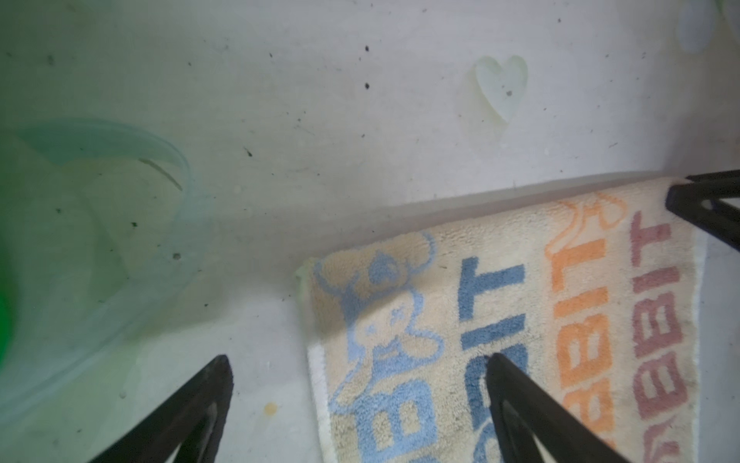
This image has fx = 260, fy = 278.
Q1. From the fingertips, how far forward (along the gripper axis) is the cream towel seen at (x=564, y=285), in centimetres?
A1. about 6.1 cm

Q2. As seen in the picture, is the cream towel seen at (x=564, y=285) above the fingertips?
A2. yes

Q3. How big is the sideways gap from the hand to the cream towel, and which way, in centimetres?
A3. right 12.4 cm

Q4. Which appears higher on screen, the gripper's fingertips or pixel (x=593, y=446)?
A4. the gripper's fingertips

